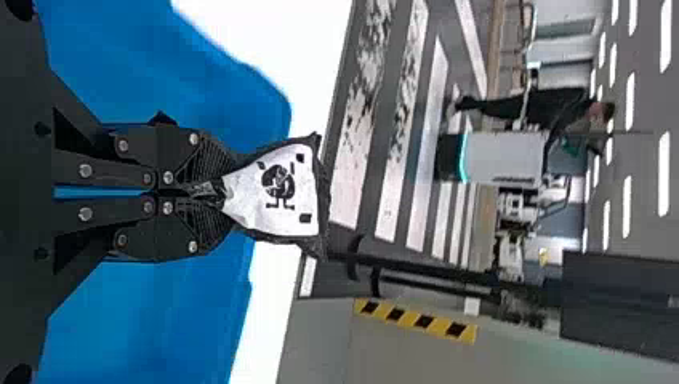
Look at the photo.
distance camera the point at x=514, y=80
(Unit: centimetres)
825.8cm.
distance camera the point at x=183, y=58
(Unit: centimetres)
31.2cm.
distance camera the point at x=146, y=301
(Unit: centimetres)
33.6cm.
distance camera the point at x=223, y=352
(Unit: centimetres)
33.6cm.
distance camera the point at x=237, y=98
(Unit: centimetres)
37.0cm.
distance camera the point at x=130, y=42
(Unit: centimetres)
29.5cm.
